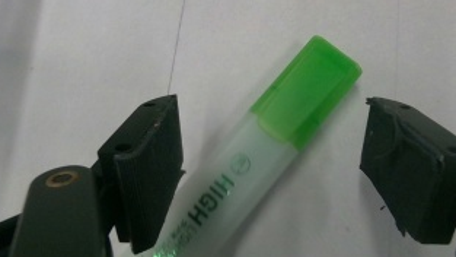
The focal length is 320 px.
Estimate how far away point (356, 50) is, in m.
0.131
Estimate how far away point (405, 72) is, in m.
0.128
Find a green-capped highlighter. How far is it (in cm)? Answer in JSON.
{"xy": [223, 190], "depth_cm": 10.8}
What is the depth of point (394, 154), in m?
0.090
